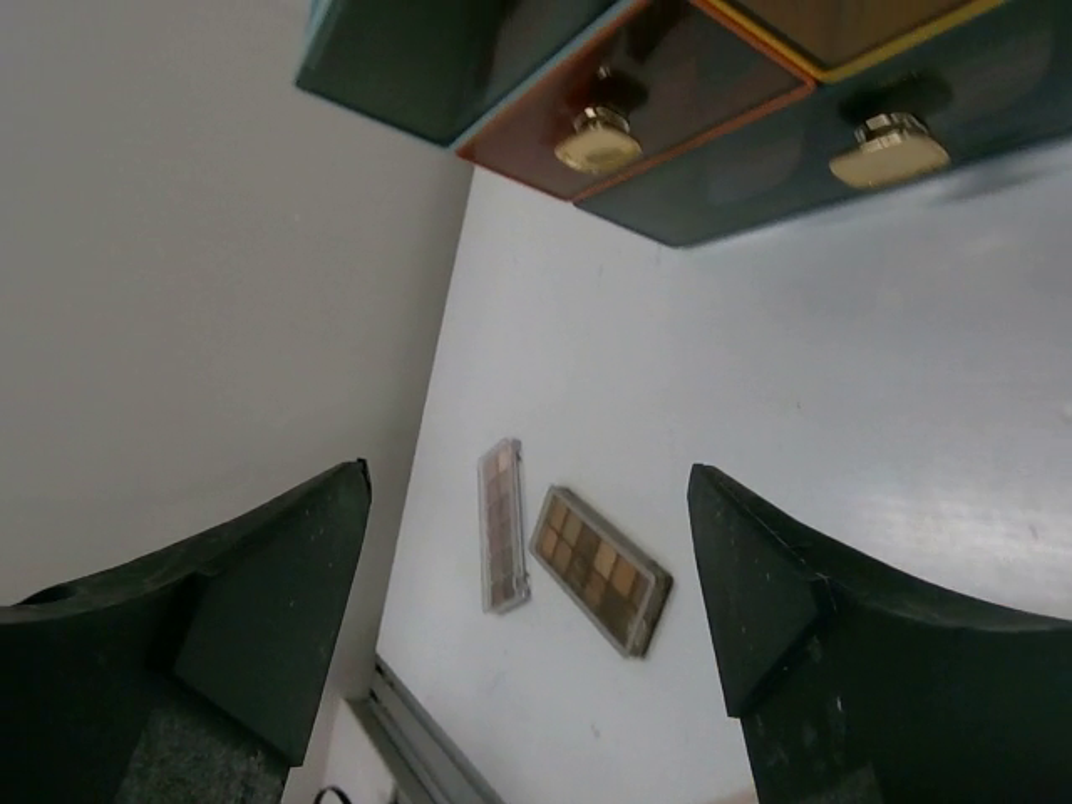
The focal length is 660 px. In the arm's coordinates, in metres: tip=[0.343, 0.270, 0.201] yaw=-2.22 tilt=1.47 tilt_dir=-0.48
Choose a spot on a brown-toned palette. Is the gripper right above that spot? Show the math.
Brown-toned palette: pixel (620, 587)
Spot straight below the gripper: (968, 579)
Offset right in the image ≈ -0.186 m
Offset up in the image ≈ 0.031 m
Image right, in the arm's axes = (cos(yaw), sin(yaw)) = (cos(-2.22), sin(-2.22)) = (-0.605, -0.797)
Image up, in the arm's axes = (-sin(yaw), cos(yaw)) = (0.797, -0.605)
Move = offset right · image right + offset up · image up = -0.186 · (-0.605, -0.797) + 0.031 · (0.797, -0.605) = (0.137, 0.129) m
Target = tip + move = (0.343, 0.270) + (0.137, 0.129) = (0.480, 0.399) m
Length of the move = √(0.137² + 0.129²) = 0.188 m
Lined up (within 0.02 m)? 0.188 ≥ 0.02, so no
